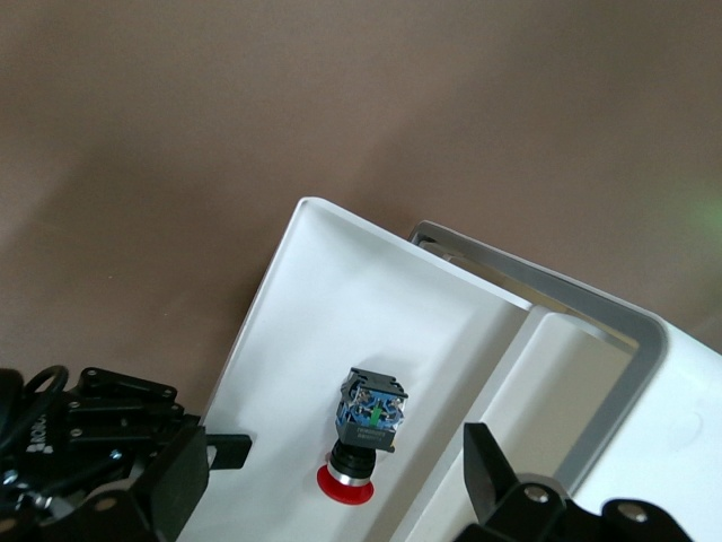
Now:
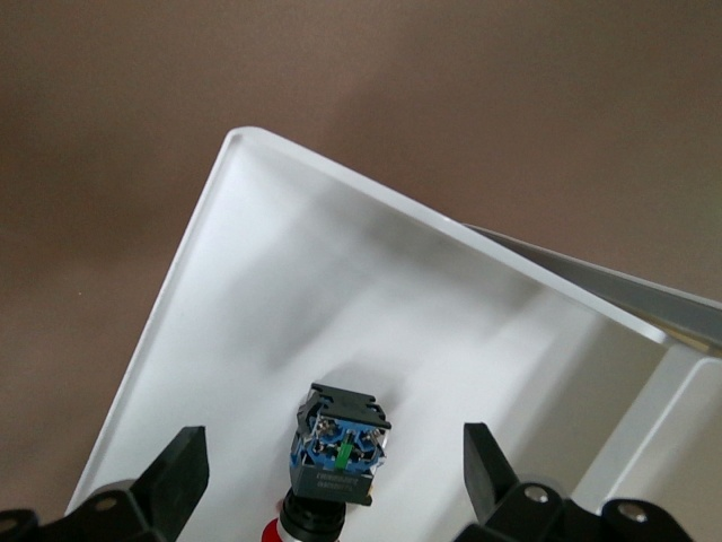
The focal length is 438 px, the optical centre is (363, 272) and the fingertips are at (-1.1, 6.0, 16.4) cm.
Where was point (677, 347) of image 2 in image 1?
[536, 309]
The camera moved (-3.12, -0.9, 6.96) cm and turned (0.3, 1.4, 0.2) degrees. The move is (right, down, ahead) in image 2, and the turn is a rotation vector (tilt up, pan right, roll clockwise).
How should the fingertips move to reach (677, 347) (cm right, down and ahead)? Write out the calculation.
In image 1: (536, 309)
Lens distortion: small
With the camera's turn undone = (536, 309) rotated by (-0.3, -1.4, -0.2) degrees = (524, 310)
Parallax in x = 524 - 677 = -153 px
Pixels from centre = 524 - 363 = 161 px
Depth = (focal length * move right - pixels from centre * move ahead) / parallax = (438 * (-3.12) - 161 * 6.96) / (-153) = (-1366.56 - 1120.56) / (-153) = -2487.12 / (-153) = 16.3 cm
Right of the camera = (x - centre x) * depth / focal length = (677 - 363) * 16.3 / 438 = 11.7 cm
Down from the camera = (y - centre y) * depth / focal length = (347 - 272) * 16.3 / 438 = 2.8 cm
Offset = (right, down, depth) - fingertips = (11.7, 2.8, 16.3) - (-1.1, 6.0, 16.4) = (12.8, -3.2, -0.1) cm
Is that point where the fingertips would close? no
